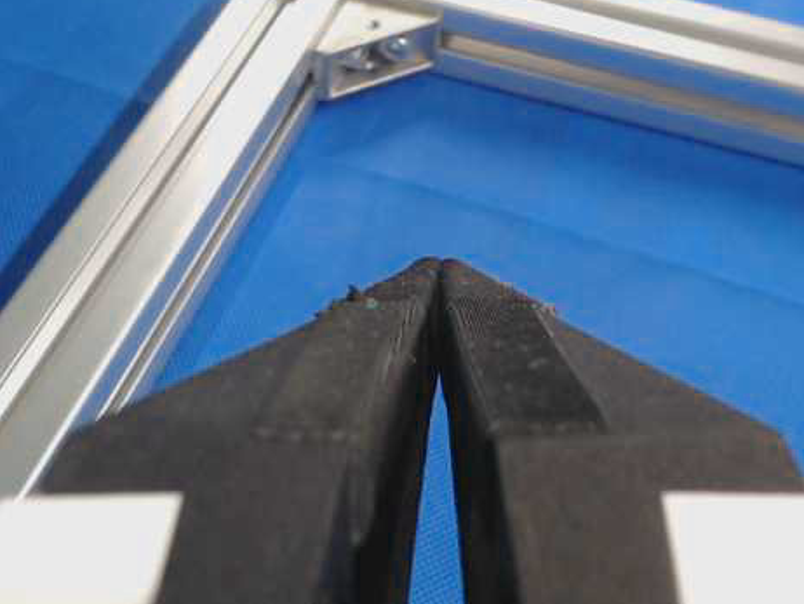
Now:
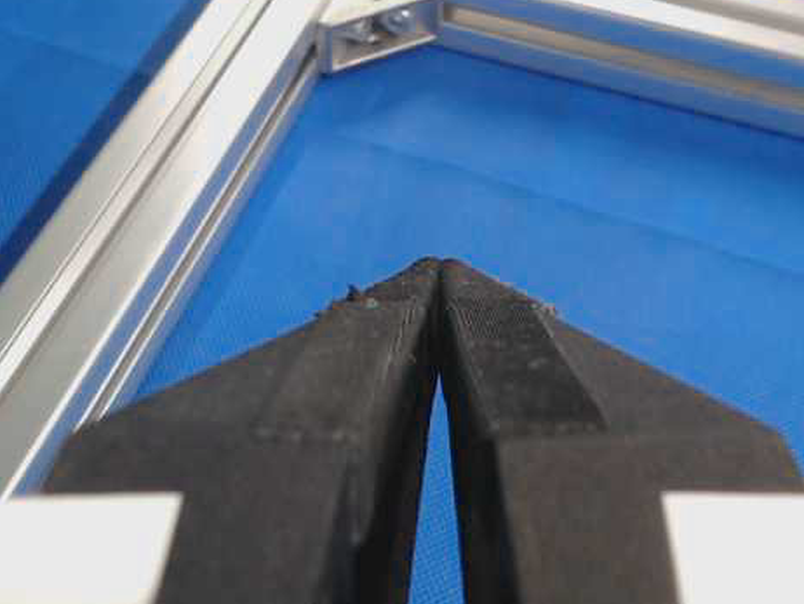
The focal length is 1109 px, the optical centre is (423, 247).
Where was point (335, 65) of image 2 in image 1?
[332, 92]
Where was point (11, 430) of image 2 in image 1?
[8, 459]
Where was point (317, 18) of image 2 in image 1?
[315, 46]
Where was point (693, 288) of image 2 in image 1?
[692, 316]
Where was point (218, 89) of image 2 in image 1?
[217, 116]
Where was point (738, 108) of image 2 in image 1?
[736, 136]
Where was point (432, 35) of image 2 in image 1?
[429, 63]
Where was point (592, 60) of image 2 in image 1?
[590, 87]
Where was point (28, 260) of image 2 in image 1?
[26, 287]
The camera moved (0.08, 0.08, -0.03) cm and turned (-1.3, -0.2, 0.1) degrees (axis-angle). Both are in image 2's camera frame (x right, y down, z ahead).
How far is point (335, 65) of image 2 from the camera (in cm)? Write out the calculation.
In image 1: (332, 92)
Lens distortion: small
Without the rotation = (332, 92) rotated by (1.3, 0.2, -0.1) degrees = (335, 66)
Shift in y = 66 − 65 = 1 px, too small to triangulate
Depth by eye ≈ 33.2 cm
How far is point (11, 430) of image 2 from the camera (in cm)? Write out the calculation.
In image 1: (8, 459)
Lens distortion: small
Without the rotation = (8, 459) rotated by (1.3, 0.2, -0.1) degrees = (14, 433)
Shift in x = 14 − 11 = 3 px, too small to triangulate
Depth by eye ≈ 22.5 cm
